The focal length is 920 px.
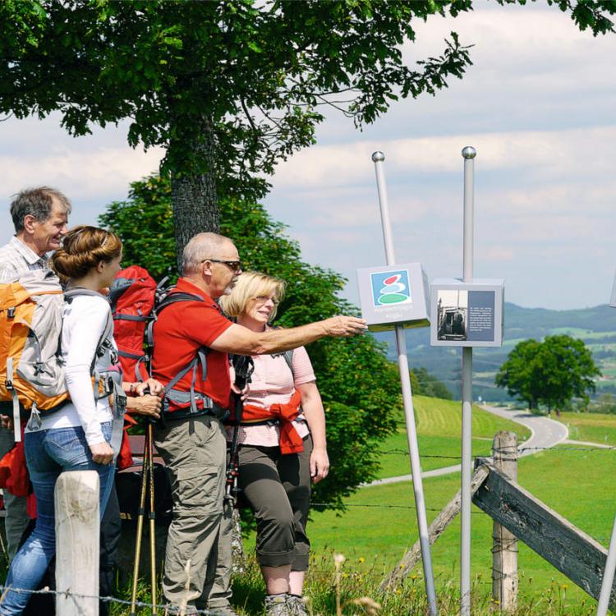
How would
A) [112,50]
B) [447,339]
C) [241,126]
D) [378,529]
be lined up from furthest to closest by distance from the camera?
[378,529]
[241,126]
[112,50]
[447,339]

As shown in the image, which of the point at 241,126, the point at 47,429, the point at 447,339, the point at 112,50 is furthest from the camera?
the point at 241,126

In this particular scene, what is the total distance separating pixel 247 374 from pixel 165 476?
3.76 feet

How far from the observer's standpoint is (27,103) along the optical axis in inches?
356

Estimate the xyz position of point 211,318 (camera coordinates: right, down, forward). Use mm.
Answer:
(-503, 53, 4789)

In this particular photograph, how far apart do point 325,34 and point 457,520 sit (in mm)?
49093

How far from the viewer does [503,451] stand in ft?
22.0

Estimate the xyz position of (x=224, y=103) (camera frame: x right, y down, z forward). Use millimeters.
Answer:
(-697, -1714, 7691)

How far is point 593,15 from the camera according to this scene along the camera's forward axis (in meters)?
7.59

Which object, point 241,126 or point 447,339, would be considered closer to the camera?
point 447,339

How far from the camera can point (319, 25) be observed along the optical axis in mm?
7125

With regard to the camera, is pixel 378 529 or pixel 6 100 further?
pixel 378 529

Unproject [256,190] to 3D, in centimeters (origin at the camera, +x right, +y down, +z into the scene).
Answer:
(-58, -133, 1047)

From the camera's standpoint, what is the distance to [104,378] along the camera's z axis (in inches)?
171

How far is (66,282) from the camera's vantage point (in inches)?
181

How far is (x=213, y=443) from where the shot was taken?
16.2 ft

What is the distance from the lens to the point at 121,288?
5.15 metres

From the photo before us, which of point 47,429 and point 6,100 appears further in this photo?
point 6,100

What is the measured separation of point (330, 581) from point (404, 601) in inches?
22.0

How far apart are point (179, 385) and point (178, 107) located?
11.4 ft

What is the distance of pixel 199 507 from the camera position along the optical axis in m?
4.91

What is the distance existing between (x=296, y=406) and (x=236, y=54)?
3139 millimetres

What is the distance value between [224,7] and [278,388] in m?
3.19
